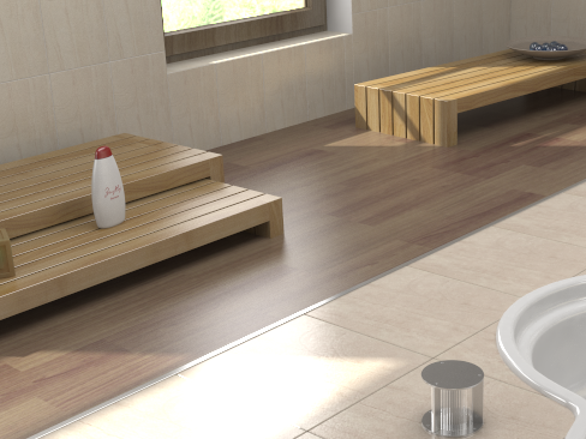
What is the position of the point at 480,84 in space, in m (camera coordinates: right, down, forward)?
(0.92, -0.66, 5.20)

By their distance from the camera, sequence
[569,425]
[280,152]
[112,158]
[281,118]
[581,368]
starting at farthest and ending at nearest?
[281,118], [280,152], [112,158], [581,368], [569,425]

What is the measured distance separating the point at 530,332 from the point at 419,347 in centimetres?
38

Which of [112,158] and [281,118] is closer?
[112,158]

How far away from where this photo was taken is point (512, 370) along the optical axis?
2.79 metres

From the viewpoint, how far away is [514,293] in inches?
129

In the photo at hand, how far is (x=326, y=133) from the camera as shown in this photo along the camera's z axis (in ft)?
17.4

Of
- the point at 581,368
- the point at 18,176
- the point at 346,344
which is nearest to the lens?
the point at 346,344

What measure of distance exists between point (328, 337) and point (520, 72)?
2.82 metres

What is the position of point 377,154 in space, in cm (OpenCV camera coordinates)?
(39, -30, 491)

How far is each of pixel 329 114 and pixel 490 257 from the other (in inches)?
89.2

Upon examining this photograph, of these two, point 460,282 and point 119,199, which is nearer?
point 460,282

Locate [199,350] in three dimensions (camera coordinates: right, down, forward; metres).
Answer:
(-0.26, 0.37, 3.02)

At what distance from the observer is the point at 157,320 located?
324 cm

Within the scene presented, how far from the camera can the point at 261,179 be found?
461 centimetres

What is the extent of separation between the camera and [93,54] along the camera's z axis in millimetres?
4560

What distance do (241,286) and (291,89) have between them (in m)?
2.18

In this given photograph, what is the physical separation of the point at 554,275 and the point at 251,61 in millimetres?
2292

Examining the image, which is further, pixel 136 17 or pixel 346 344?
pixel 136 17

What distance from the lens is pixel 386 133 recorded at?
5.25 meters

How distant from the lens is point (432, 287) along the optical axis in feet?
11.0

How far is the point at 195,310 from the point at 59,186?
890mm

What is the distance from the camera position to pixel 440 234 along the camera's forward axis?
12.6 ft
